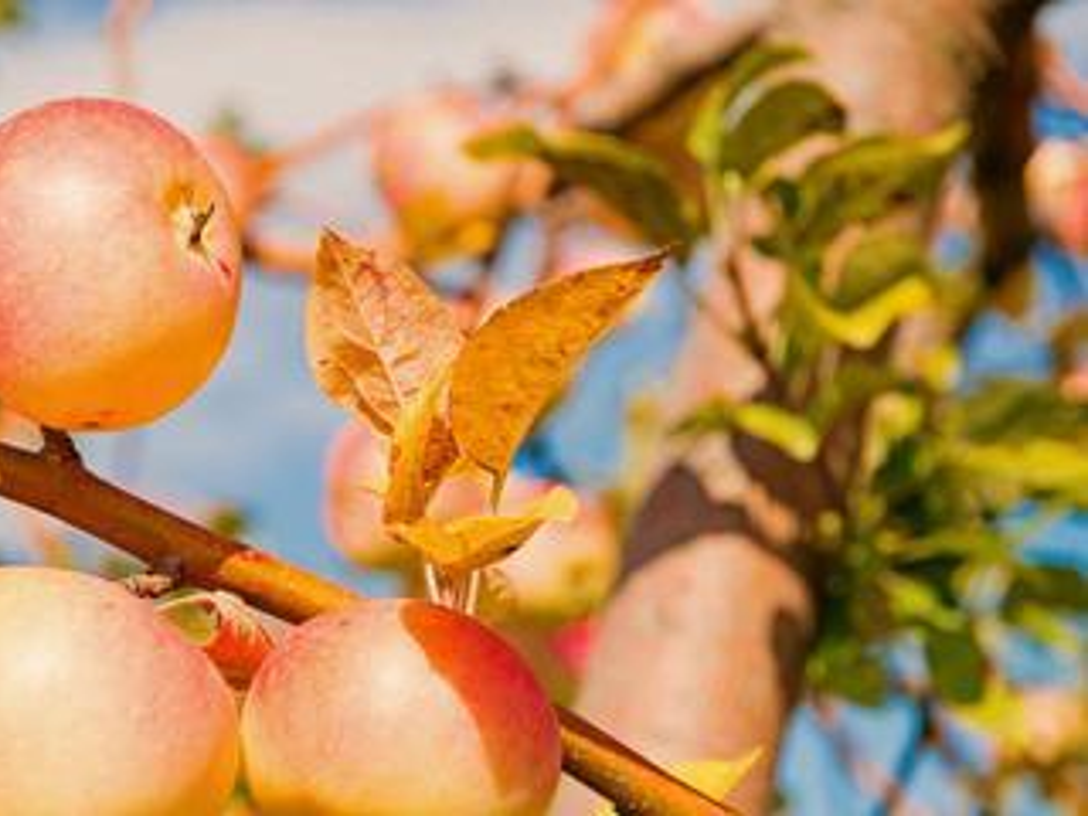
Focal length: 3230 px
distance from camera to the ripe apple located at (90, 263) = 0.628 meters
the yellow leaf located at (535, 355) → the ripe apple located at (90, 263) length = 0.088 meters
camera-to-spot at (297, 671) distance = 0.604 meters
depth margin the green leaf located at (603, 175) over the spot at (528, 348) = 0.443 meters
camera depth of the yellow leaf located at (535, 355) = 0.626 meters
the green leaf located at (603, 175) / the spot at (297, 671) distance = 0.490 meters
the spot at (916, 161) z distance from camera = 1.047 meters
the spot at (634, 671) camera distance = 1.051 meters
